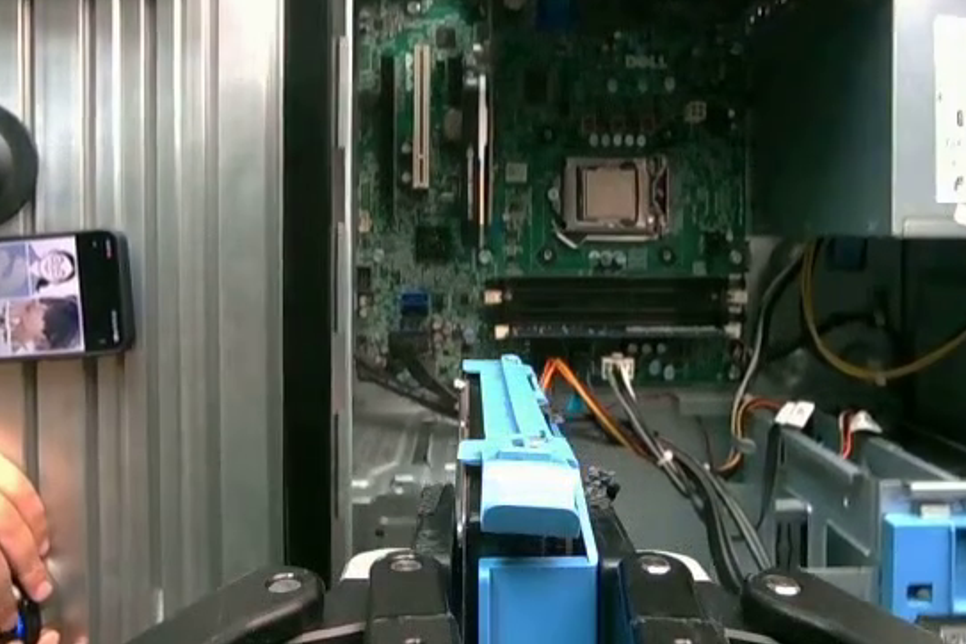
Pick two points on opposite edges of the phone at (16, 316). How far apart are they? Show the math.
True size ≈ 7.6 cm
Endpoints: (11, 239), (20, 359)
Apparent size = √((20 − 11)² + (359 − 239)²) = 120 px
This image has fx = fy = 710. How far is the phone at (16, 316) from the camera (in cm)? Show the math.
Distance = focal length × true size / apparent size = 710 × 7.6 / 120 = 45.0 cm
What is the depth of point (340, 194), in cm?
28.6
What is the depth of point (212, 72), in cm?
45.6
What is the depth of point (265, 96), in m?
0.45
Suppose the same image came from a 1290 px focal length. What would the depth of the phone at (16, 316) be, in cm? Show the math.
Distance = focal length × true size / apparent size = 1290 × 7.6 / 120 = 81.7 cm
